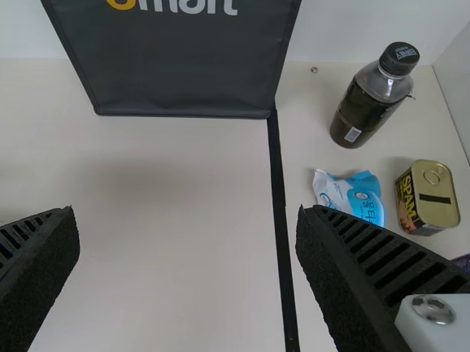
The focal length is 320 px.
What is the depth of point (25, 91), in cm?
56.4
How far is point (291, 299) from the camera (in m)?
0.42
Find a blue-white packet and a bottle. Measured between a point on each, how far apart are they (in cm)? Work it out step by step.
Blue-white packet: pixel (353, 196), depth ~ 42.9 cm
Bottle: pixel (364, 106), depth ~ 44.3 cm
Gap in the image plane ~ 12.7 cm
Depth gap = 44.3 - 42.9 = 1.4 cm
Total distance = sqrt(gap in the image plane**2 + depth gap**2) = sqrt(12.7**2 + 1.4**2) = 12.8 cm
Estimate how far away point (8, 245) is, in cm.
8.7
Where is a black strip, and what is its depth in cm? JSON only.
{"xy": [282, 219], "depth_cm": 47.0}
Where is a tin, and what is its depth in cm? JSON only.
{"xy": [430, 197], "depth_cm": 44.3}
